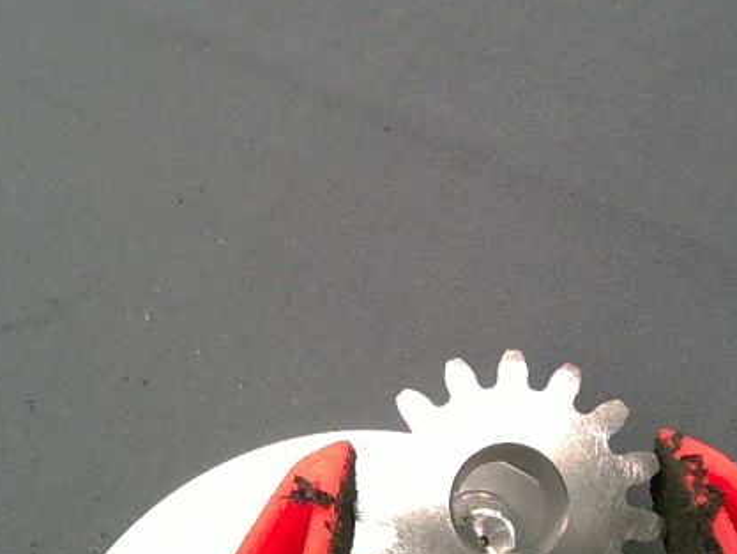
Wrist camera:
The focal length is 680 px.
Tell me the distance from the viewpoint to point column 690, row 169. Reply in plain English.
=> I'd estimate 0.162 m.
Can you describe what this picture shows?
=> A toothed metal part with a round hole sits between two worn red fingers, with a pale rounded surface behind it and a plain dark grey surface filling the rest of the view.
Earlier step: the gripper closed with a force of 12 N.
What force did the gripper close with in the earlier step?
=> 12 N
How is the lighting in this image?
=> The lighting is bright enough to see clearly, but the pale shiny areas near the bottom look overexposed.
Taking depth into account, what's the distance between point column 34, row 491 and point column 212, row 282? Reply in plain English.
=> About 0.061 m, straight-line.
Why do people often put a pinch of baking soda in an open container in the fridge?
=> It helps absorb unpleasant smells.
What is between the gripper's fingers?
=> A silver metal gear
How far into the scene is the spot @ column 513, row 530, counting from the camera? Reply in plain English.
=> Depth: 0.094 m.
